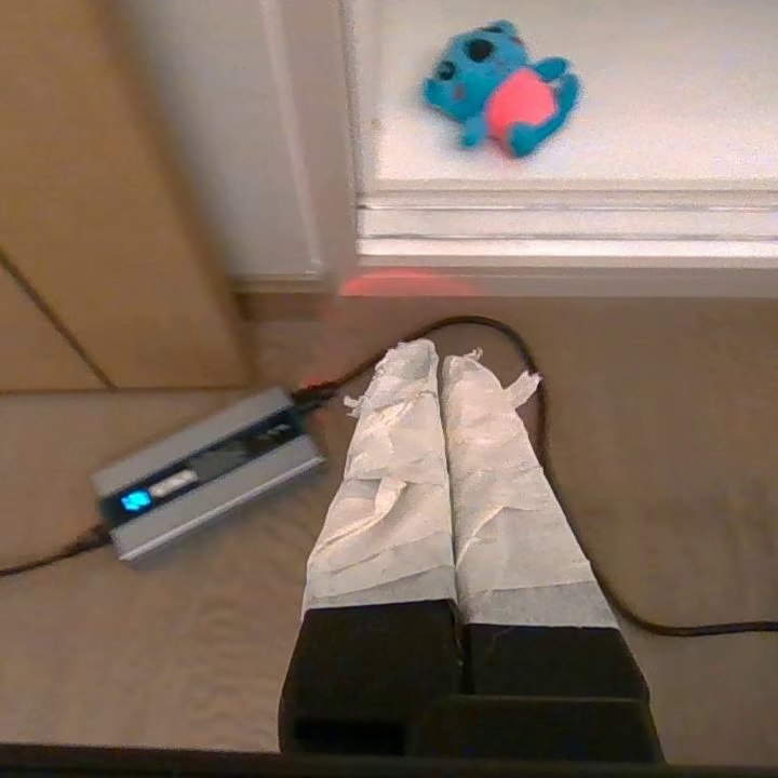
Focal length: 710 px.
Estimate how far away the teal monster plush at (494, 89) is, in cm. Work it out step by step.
Physical size: about 15.5 cm
Edges: (443, 54), (555, 130)
Size in pixels = sqrt((555 - 443)^2 + (130 - 54)^2) = 135 px
Depth = focal length * physical size / size in pixels = 710 * 15.5 / 135 = 81.5 cm
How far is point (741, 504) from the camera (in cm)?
72.1
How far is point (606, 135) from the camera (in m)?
0.827
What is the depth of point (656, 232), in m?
0.779
